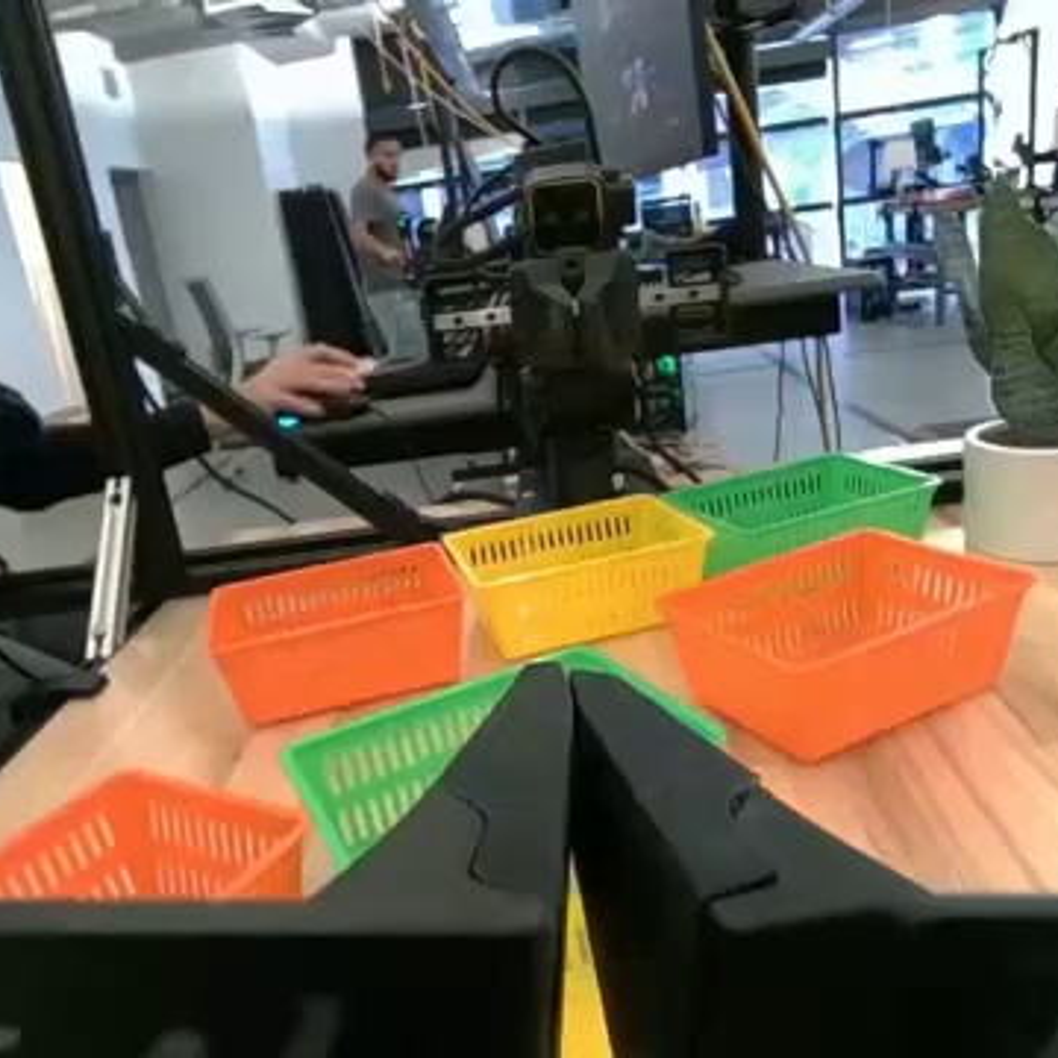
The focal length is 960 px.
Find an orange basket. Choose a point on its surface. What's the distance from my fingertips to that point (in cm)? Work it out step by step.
Where the fingertips would meet: at (578, 701), depth ≈ 10.9 cm
Orange basket: at (336, 633), depth ≈ 54.5 cm
Ahead = object depth − fingertip depth = 54.5 − 10.9 = 43.6 cm
Right of the fingertips ≈ -9.5 cm
Down from the fingertips ≈ 3.5 cm
Total distance = √(ahead² + right² + down²) = √(43.6² + (-9.5)² + 3.5²) = 44.8 cm
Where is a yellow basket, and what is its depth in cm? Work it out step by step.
Location: (571, 571)
Opposite edges: (475, 598), (707, 547)
Size in the image = √((707 − 475)² + (598 − 547)²) = 238 px
True size ≈ 14.5 cm
Distance = focal length × true size ÷ size in the image = 960 × 14.5 ÷ 238 = 58.5 cm
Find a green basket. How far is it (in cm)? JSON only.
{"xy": [362, 768], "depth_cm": 40.8}
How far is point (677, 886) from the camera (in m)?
0.066
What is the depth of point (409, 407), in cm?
115.2
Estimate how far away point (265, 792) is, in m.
0.486
